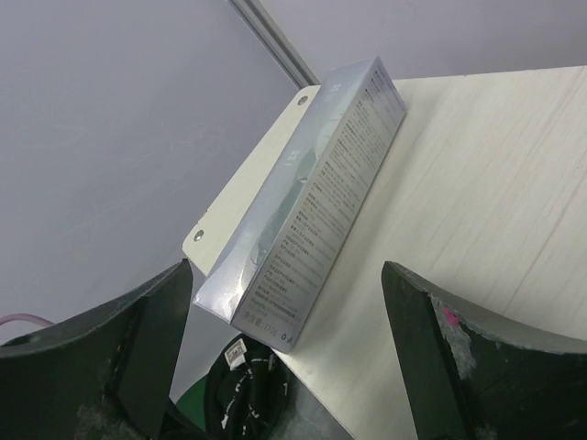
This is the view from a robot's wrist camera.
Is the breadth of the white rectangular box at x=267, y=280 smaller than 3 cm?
No.
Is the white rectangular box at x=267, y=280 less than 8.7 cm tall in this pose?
Yes.
